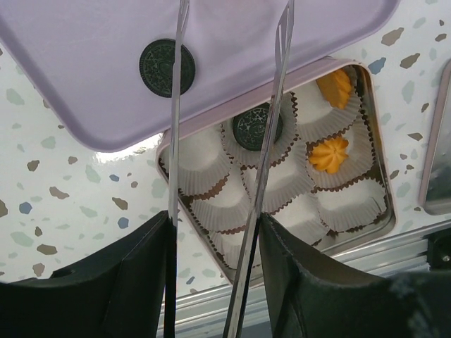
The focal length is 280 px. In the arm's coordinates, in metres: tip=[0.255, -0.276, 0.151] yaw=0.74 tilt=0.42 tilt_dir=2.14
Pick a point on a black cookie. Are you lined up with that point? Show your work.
Black cookie: pixel (157, 58)
Spot straight below the gripper: (209, 144)
Gap right in the image ≈ -0.041 m
Gap up in the image ≈ 0.075 m
Image right, in the arm's axes = (cos(yaw), sin(yaw)) = (cos(0.74), sin(0.74)) = (0.738, 0.674)
Image up, in the arm's axes = (-sin(yaw), cos(yaw)) = (-0.674, 0.738)
Move = gap right × image right + gap up × image up = -0.041 × (0.738, 0.674) + 0.075 × (-0.674, 0.738) = (-0.081, 0.028) m
New position = tip + move = (0.255, -0.276) + (-0.081, 0.028) = (0.174, -0.248) m
Distance to move = √((-0.081)² + 0.028²) = 0.086 m
Lined up (within 0.02 m)? 0.086 ≥ 0.02, so no
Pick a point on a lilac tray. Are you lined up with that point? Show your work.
Lilac tray: pixel (77, 48)
Spot straight below the gripper: (209, 144)
Gap right in the image ≈ -0.107 m
Gap up in the image ≈ 0.081 m
Image right, in the arm's axes = (cos(yaw), sin(yaw)) = (cos(0.74), sin(0.74)) = (0.738, 0.674)
Image up, in the arm's axes = (-sin(yaw), cos(yaw)) = (-0.674, 0.738)
Move = gap right × image right + gap up × image up = -0.107 × (0.738, 0.674) + 0.081 × (-0.674, 0.738) = (-0.134, -0.012) m
New position = tip + move = (0.255, -0.276) + (-0.134, -0.012) = (0.121, -0.288) m
Distance to move = √((-0.134)² + (-0.012)²) = 0.135 m
Lined up (within 0.02 m)? 0.135 ≥ 0.02, so no
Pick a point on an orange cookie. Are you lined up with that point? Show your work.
Orange cookie: pixel (335, 87)
Spot straight below the gripper: (209, 144)
Gap right in the image ≈ 0.103 m
Gap up in the image ≈ 0.055 m
Image right, in the arm's axes = (cos(yaw), sin(yaw)) = (cos(0.74), sin(0.74)) = (0.738, 0.674)
Image up, in the arm's axes = (-sin(yaw), cos(yaw)) = (-0.674, 0.738)
Move = gap right × image right + gap up × image up = 0.103 × (0.738, 0.674) + 0.055 × (-0.674, 0.738) = (0.039, 0.110) m
New position = tip + move = (0.255, -0.276) + (0.039, 0.110) = (0.294, -0.166) m
Distance to move = √(0.039² + 0.110²) = 0.117 m
Lined up (within 0.02 m)? 0.117 ≥ 0.02, so no
